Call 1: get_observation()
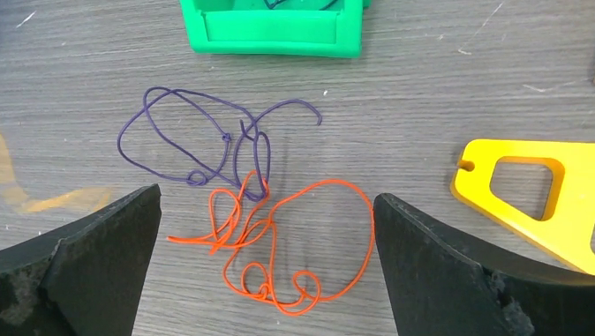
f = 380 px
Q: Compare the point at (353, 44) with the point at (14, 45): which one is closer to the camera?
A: The point at (353, 44)
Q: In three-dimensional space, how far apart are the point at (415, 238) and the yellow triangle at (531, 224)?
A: 0.142 metres
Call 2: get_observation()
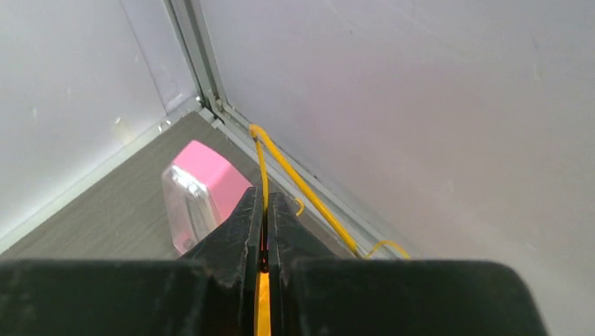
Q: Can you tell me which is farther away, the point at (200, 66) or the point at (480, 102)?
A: The point at (200, 66)
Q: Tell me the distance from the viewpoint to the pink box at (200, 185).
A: 0.258 metres
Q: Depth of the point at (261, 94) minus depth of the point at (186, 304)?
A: 0.438 metres
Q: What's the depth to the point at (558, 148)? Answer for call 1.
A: 0.221 metres
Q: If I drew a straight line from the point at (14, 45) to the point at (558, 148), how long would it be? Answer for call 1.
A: 0.450 metres
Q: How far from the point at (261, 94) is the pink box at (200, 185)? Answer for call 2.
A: 0.239 metres
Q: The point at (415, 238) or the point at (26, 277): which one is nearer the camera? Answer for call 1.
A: The point at (26, 277)
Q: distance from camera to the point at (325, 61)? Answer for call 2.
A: 0.330 metres
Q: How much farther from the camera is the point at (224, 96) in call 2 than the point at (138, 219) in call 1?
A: 0.429 metres
